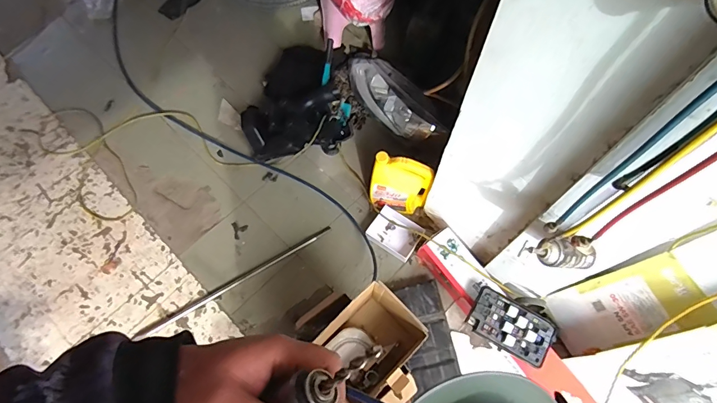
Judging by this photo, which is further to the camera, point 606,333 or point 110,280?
point 110,280

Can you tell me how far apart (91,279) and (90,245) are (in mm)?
132

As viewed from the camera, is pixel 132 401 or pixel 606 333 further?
pixel 606 333

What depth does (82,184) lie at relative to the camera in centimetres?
158.4

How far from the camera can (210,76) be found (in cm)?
184.4

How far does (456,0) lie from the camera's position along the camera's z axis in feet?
5.00

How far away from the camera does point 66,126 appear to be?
1.73 meters

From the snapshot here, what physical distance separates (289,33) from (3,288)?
146.7cm

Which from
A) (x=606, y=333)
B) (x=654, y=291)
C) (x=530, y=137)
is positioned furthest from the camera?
(x=606, y=333)

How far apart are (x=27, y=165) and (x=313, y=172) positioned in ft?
3.73

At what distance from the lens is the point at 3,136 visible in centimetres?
167.7

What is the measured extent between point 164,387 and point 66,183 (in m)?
1.64

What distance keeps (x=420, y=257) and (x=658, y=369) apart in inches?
28.57

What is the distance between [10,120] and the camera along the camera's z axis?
1731 millimetres

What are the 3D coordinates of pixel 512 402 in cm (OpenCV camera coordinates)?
(8.5, 11.1, 22.7)

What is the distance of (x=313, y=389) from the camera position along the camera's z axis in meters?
0.29

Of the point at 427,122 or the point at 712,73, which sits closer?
the point at 712,73

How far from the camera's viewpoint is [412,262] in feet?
4.80

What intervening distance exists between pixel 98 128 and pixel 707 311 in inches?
83.87

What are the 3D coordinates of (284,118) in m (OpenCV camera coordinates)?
(-0.282, -0.318, 1.558)

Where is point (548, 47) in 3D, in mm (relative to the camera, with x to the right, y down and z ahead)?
(321, -261, 690)

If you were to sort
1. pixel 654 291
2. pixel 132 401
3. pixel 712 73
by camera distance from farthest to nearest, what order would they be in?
pixel 654 291, pixel 712 73, pixel 132 401

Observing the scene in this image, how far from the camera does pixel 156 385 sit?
0.953ft
